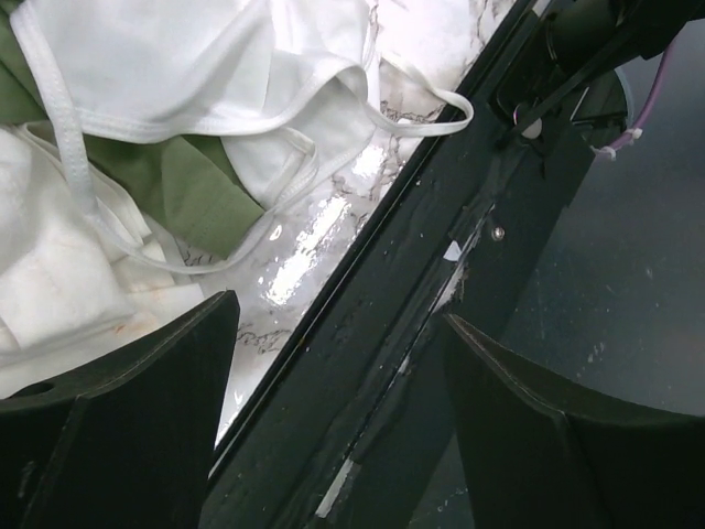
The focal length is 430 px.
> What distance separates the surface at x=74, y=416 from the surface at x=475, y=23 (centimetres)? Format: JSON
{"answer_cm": 37.2}
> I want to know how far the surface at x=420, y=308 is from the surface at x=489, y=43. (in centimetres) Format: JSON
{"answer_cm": 22.1}
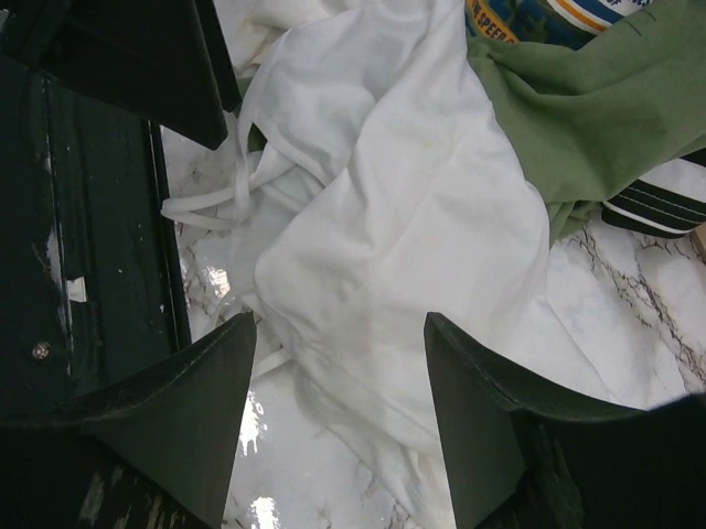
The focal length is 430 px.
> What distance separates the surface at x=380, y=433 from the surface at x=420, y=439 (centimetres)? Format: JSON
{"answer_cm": 3.3}
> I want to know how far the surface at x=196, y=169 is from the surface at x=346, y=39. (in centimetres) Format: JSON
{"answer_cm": 12.9}
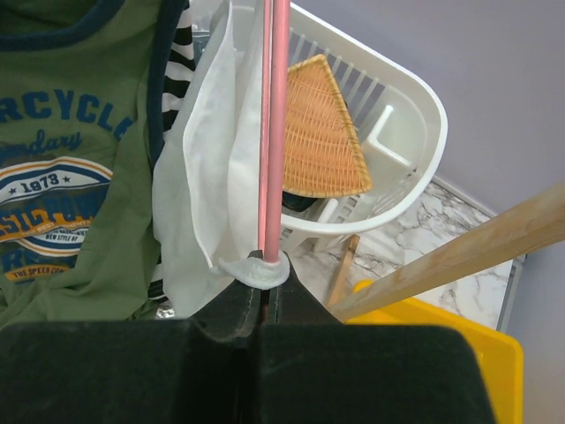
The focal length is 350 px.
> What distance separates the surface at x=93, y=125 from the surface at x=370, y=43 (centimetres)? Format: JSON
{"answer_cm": 41.4}
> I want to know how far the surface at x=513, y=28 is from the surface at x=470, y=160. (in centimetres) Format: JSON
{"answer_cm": 22.0}
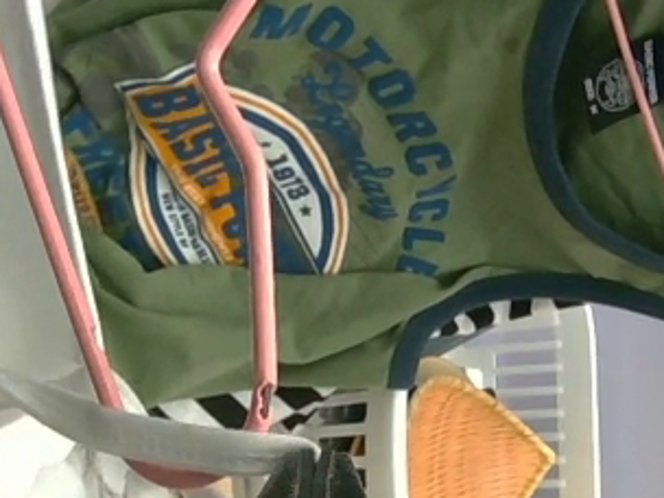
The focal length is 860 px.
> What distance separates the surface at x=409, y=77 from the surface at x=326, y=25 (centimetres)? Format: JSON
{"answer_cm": 5.2}
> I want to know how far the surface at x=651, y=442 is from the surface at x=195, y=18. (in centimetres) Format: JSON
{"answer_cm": 56.5}
